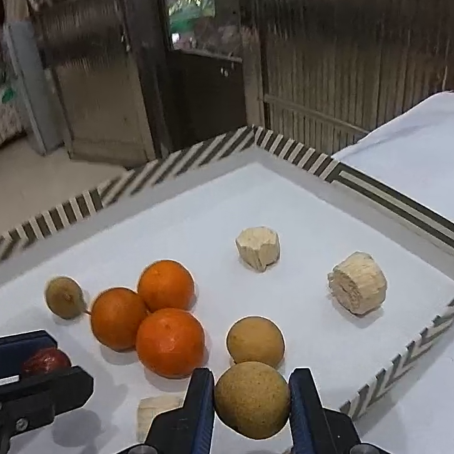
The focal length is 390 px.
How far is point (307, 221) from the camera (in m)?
0.269
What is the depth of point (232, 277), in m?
0.235
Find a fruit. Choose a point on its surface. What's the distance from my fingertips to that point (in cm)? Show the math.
Where the fingertips would meet: at (246, 390), depth ≈ 12.9 cm
Fruit: at (169, 337), depth ≈ 17.3 cm
Ahead = object depth - fingertip depth = 17.3 - 12.9 = 4.4 cm
Right of the fingertips ≈ -3.5 cm
Down from the fingertips ≈ -1.2 cm
Total distance = sqrt(ahead^2 + right^2 + down^2) = sqrt(4.4^2 + (-3.5)^2 + (-1.2)^2) = 5.7 cm
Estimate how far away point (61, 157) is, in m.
2.314
